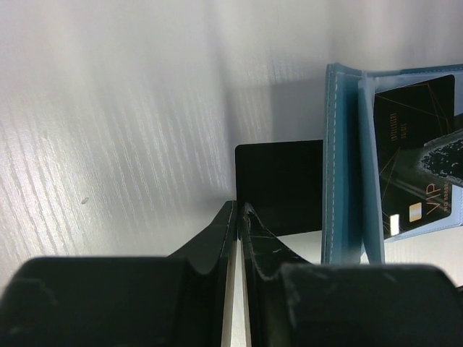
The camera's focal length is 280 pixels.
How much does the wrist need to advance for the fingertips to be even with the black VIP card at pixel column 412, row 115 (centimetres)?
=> I'd say 3.9 centimetres.
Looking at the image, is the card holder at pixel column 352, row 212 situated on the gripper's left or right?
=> Right, as far as I can tell.
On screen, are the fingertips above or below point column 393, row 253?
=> In the 2D image, the fingertips are above point column 393, row 253.
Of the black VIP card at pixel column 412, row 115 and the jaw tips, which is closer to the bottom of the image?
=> The jaw tips are nearer the bottom of the image than the black VIP card at pixel column 412, row 115.
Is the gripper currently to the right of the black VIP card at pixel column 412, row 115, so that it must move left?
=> no
